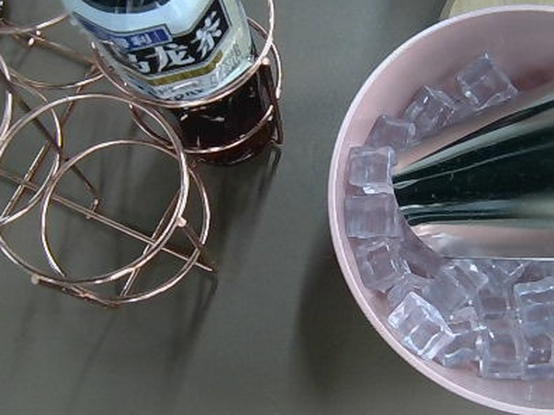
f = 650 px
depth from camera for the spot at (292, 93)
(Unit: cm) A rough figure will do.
42

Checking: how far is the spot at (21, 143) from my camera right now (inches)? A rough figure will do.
17

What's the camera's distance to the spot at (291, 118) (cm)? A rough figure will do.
41

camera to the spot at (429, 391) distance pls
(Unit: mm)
367

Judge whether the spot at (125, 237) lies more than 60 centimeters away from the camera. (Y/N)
N.

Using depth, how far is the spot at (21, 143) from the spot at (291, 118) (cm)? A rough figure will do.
17

